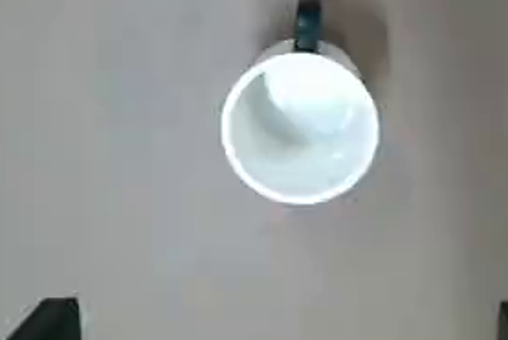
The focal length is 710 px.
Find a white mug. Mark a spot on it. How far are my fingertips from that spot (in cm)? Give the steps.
Where the fingertips would meet: pixel (293, 311), depth ≈ 15.6 cm
White mug: pixel (301, 129), depth ≈ 52.1 cm
Forward = object depth - fingertip depth = 52.1 - 15.6 = 36.5 cm
Right of the fingertips ≈ -1.3 cm
Down from the fingertips ≈ -1.5 cm
Straight-line distance = √(forward² + right² + down²) = √(36.5² + (-1.3)² + (-1.5)²) = 36.6 cm
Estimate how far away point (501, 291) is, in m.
0.55
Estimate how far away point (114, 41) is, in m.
0.50
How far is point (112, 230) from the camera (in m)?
0.54
